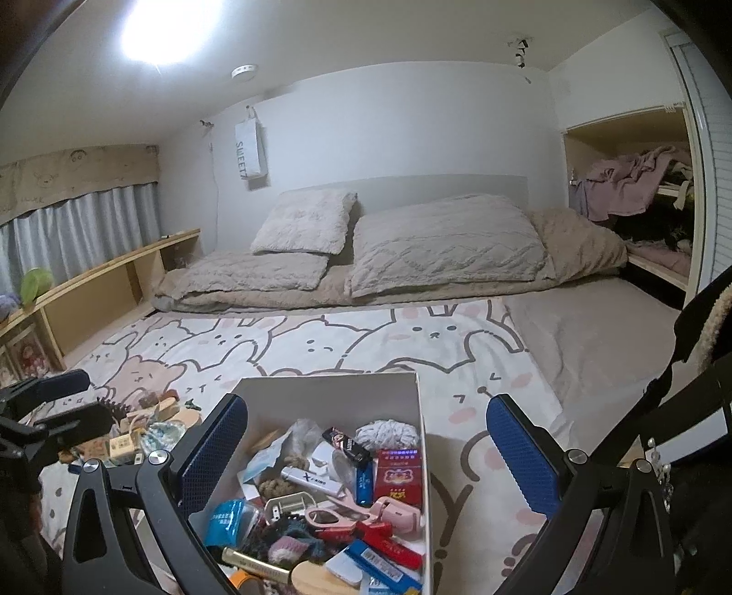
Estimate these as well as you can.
camera distance: point (456, 424) less than point (319, 118)?
Yes.
Checking: how far is point (574, 405) from point (452, 370)?
9.6 in.
From the viewpoint of this shot, is point (319, 154) under 70 in away?
Yes.
What's the range from the camera to point (452, 370)?
20.5 in.
Camera-wise, point (134, 288) or point (574, 405), which is closer?
Point (574, 405).
How far is point (161, 126) from me, looking through this camera?
36.6 in.
